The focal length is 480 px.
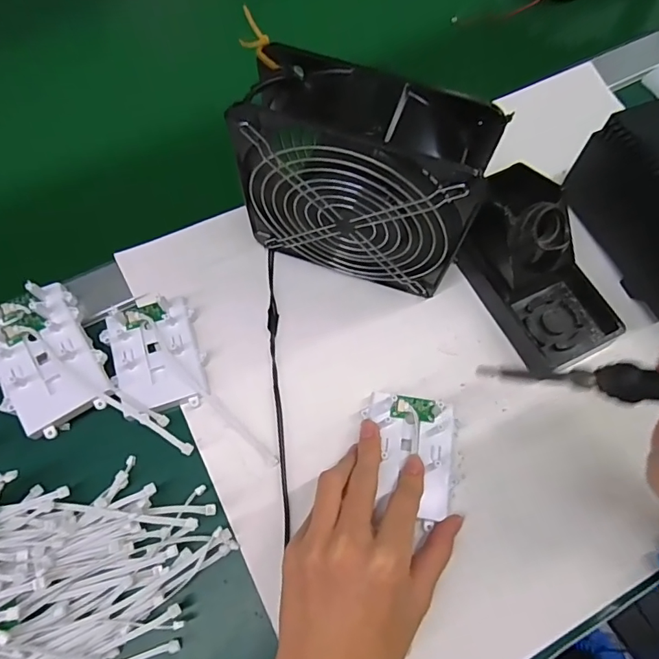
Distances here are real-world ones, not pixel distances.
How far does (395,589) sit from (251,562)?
0.11m

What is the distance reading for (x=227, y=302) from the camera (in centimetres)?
38.9

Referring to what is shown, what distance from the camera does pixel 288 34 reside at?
0.72m

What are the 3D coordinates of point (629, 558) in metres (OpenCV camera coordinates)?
(0.193, 0.147, 0.307)

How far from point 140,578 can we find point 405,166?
0.967 feet

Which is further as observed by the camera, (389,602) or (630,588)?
(630,588)

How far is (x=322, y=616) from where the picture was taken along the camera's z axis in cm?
25.0

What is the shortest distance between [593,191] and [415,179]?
0.674 feet

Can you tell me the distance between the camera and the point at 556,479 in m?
0.34

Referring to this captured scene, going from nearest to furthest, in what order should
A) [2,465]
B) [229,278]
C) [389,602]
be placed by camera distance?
1. [389,602]
2. [2,465]
3. [229,278]

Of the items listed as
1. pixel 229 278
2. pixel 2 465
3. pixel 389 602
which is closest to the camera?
pixel 389 602

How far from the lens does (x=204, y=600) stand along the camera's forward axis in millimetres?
306

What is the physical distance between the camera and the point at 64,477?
0.32 m

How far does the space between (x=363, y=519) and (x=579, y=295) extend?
24.4 centimetres

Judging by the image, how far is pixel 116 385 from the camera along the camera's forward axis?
1.134 feet

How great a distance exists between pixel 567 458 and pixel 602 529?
0.05 metres

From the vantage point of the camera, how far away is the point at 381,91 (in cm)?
26.4

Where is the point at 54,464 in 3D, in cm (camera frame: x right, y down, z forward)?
(-18.8, 9.2, 33.0)

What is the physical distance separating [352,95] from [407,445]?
22.4 cm

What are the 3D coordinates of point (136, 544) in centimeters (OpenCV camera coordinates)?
(-12.3, 13.7, 30.6)

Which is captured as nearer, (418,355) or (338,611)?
(338,611)

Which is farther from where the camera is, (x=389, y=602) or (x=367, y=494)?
(x=367, y=494)

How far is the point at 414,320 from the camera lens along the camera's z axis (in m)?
0.38
